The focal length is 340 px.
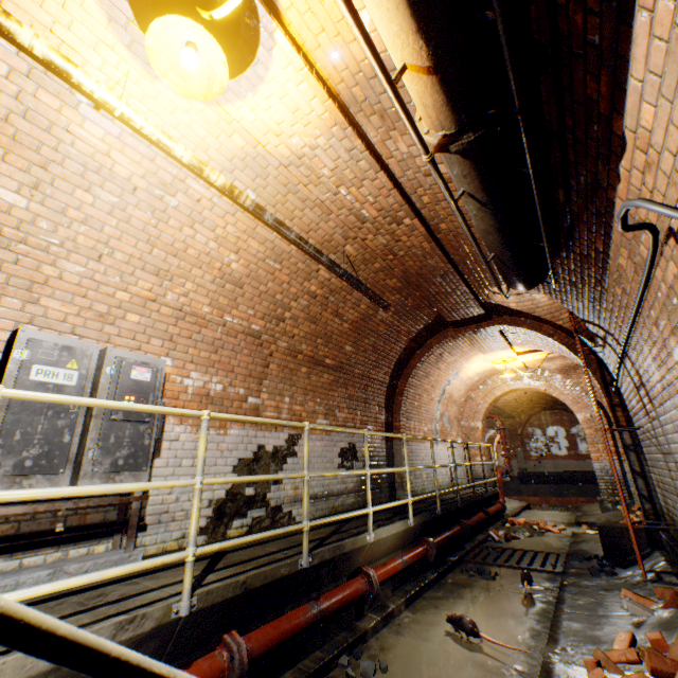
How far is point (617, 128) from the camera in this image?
6.12ft

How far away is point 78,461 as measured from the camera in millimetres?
2932

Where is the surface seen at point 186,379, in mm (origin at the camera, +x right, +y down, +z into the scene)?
(-1841, 494, 4105)

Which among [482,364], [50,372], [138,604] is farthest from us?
[482,364]

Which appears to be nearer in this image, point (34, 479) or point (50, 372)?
point (34, 479)

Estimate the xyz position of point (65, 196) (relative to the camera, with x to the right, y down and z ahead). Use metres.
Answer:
(-2.41, -1.26, 2.99)

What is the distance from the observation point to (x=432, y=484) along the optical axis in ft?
31.9

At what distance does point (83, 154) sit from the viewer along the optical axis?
2914 mm

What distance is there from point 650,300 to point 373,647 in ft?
13.7

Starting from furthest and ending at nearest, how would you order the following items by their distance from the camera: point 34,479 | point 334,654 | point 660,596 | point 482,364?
point 482,364, point 660,596, point 334,654, point 34,479

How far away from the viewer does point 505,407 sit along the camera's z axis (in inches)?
808

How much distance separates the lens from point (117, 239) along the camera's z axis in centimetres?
337

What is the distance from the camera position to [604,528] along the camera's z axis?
567cm

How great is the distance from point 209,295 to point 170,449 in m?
1.87

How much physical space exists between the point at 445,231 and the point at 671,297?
9.40 feet

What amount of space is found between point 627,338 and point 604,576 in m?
3.72

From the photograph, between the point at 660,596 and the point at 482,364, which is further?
the point at 482,364

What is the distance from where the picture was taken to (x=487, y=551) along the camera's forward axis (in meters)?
6.95

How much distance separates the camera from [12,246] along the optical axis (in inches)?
112

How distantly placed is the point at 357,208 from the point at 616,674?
4.94 metres

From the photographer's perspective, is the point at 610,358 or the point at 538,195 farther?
the point at 610,358

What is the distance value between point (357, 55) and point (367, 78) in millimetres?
197

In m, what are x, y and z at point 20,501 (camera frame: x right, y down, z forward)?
(-2.58, 1.32, 2.74)
